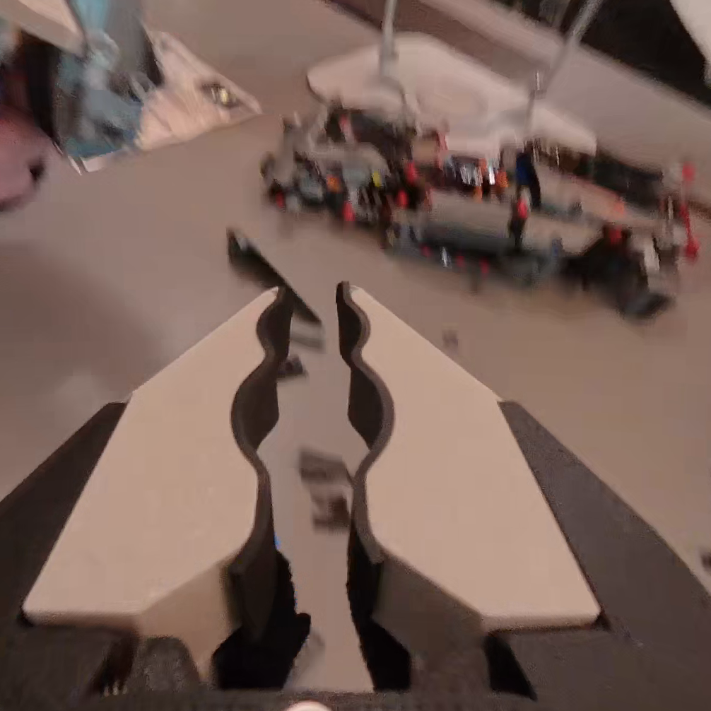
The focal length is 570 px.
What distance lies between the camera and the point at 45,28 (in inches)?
6.15

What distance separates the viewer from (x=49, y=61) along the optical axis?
0.221 m

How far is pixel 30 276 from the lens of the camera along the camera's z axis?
319 mm

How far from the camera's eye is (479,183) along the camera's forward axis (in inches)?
15.11

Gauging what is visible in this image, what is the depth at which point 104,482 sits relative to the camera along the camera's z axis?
0.077 meters

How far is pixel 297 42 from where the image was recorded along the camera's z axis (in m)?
0.546

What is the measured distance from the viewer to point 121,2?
0.172 meters
